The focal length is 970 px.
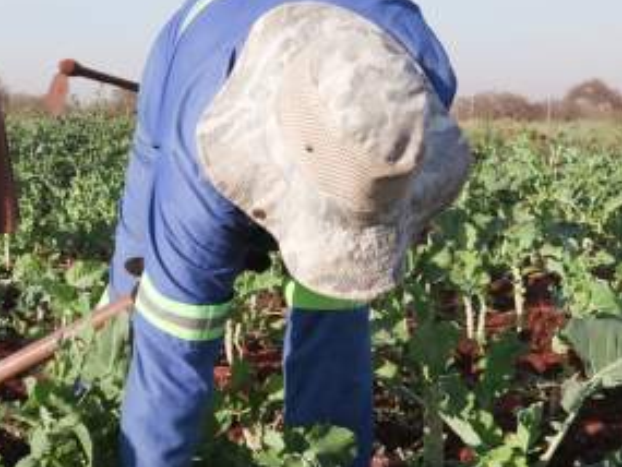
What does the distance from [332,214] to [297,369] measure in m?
0.88

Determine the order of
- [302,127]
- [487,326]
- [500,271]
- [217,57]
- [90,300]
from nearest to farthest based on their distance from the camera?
[302,127] → [217,57] → [90,300] → [487,326] → [500,271]

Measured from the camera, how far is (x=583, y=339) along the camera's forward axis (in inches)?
94.2

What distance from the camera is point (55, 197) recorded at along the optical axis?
744cm

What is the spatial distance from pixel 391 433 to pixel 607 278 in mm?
2711

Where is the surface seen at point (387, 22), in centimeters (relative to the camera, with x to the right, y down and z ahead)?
(14, -40, 187)

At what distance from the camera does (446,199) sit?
1.77m

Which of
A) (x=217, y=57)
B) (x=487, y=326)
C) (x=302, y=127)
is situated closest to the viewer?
(x=302, y=127)

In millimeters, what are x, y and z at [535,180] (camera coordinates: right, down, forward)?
(1768, -435, 8133)

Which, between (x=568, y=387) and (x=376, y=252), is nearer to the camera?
(x=376, y=252)

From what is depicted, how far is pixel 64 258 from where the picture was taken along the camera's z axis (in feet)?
18.4

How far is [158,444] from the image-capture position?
190cm

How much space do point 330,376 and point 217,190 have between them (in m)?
0.82

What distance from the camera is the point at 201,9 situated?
2.13 meters

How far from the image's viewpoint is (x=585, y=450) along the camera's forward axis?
129 inches

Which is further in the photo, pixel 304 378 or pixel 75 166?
pixel 75 166

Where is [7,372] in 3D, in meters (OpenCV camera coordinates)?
(-0.66, 0.31, 2.07)

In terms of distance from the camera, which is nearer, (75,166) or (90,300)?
(90,300)

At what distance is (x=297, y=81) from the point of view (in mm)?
1534

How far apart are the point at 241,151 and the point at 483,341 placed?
8.83 feet

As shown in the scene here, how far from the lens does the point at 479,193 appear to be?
296 inches

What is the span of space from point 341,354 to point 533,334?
2135mm

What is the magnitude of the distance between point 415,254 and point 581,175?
17.7 feet
